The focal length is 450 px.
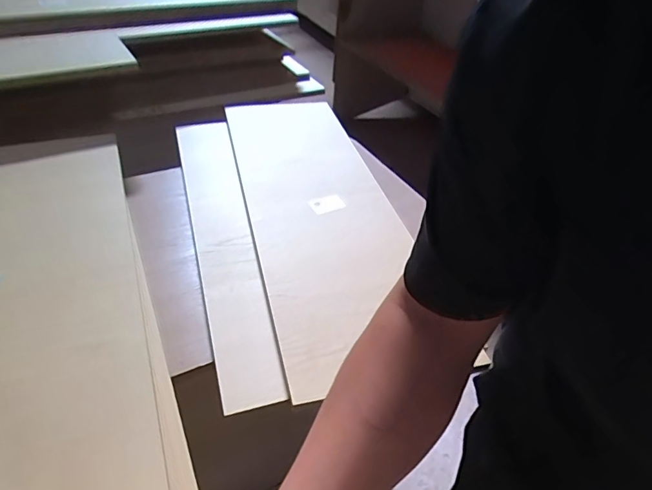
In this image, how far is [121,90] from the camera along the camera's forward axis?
1.01 m

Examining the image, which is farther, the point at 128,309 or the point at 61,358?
the point at 128,309

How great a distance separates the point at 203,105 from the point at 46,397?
2.554 ft

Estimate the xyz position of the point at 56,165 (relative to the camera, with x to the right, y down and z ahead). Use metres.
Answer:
(-0.473, -0.140, 0.791)

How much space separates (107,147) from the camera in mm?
831

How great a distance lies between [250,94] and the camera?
3.671 feet

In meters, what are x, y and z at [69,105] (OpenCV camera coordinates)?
(-0.574, -0.313, 1.008)

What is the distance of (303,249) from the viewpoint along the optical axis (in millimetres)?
735

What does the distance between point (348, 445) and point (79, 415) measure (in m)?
0.31

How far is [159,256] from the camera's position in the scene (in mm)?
727

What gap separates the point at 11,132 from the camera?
3.318ft

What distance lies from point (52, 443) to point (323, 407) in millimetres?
287

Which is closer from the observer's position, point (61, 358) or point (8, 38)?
point (61, 358)

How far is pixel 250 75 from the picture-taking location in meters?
1.13

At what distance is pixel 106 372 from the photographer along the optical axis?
1.687 feet

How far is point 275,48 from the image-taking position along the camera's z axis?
1.18 metres

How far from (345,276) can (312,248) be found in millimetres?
77

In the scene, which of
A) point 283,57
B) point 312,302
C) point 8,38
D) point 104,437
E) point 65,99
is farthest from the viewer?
point 283,57

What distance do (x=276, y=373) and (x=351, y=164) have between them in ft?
1.65

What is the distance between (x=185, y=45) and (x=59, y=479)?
3.114 ft

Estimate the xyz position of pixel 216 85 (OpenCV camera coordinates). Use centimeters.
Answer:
(-26.7, -38.8, 110.0)

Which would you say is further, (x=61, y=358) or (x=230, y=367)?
(x=230, y=367)

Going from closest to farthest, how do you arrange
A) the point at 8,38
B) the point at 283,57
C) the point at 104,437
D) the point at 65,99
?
the point at 104,437 → the point at 8,38 → the point at 65,99 → the point at 283,57
